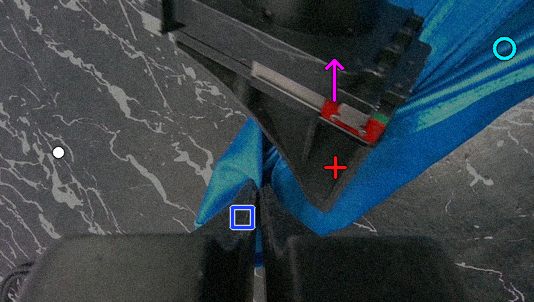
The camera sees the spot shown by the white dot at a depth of 252 mm.
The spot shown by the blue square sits 94 mm from the camera.
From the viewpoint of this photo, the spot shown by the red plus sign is 129 mm away.
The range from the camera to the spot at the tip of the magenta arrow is 77 mm.
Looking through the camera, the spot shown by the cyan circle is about 114 mm away.
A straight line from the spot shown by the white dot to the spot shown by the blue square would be 244 mm long.
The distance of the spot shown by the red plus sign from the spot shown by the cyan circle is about 86 mm.
